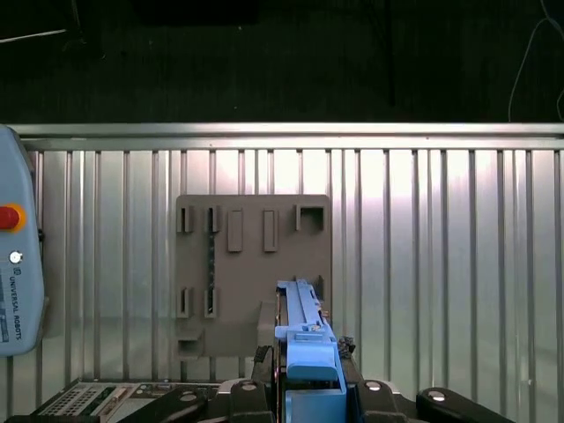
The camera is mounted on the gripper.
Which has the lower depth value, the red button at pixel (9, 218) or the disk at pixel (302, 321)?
the disk

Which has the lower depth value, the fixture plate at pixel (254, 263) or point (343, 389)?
point (343, 389)

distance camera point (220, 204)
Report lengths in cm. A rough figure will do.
46 centimeters

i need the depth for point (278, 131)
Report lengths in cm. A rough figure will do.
47 centimeters

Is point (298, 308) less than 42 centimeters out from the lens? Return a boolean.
true

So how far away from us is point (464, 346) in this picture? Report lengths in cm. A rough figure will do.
47 centimeters

